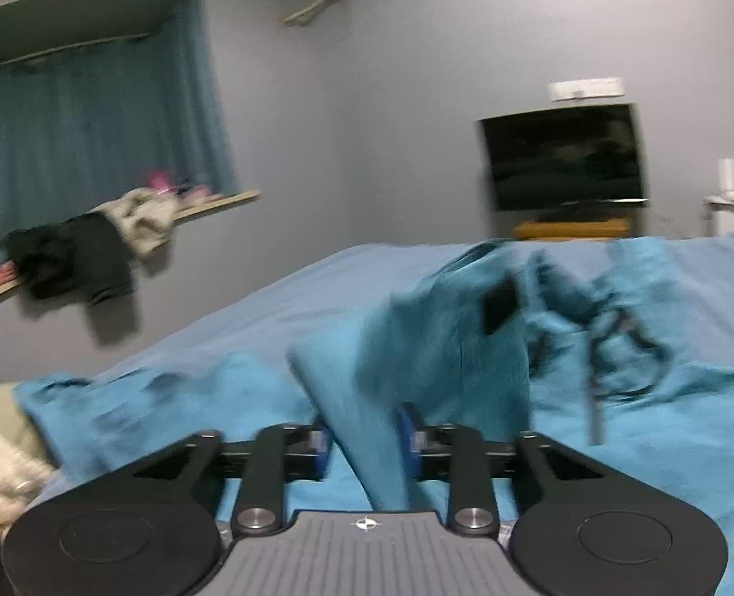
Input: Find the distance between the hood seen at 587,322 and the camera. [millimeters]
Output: around 384 millimeters
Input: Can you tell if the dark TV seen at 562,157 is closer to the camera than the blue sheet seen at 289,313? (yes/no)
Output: no
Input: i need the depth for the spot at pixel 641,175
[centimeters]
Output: around 122.2 centimeters
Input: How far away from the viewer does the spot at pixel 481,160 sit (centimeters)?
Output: around 183.9 centimeters
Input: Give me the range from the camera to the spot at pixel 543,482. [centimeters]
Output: around 6.3 centimeters
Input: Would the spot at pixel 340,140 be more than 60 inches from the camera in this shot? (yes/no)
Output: yes
